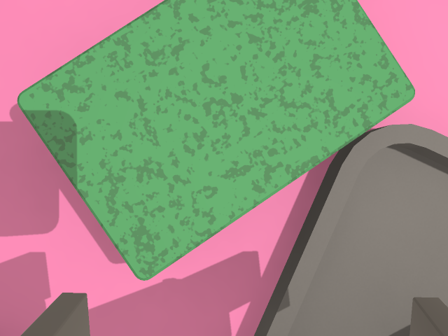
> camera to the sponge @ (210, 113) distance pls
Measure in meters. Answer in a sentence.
Looking through the camera, the sponge @ (210, 113) is about 0.135 m away.
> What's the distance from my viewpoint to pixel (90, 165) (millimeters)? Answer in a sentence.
Pixel (90, 165) has a depth from the camera of 133 mm.
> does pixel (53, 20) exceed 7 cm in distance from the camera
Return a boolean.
True
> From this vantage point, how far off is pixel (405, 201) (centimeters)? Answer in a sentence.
In this image, the depth of pixel (405, 201) is roughly 16.5 cm.
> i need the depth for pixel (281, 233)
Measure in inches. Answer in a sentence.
Seen from the camera, pixel (281, 233) lies at a depth of 6.6 in.
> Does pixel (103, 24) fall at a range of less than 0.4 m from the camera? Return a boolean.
True
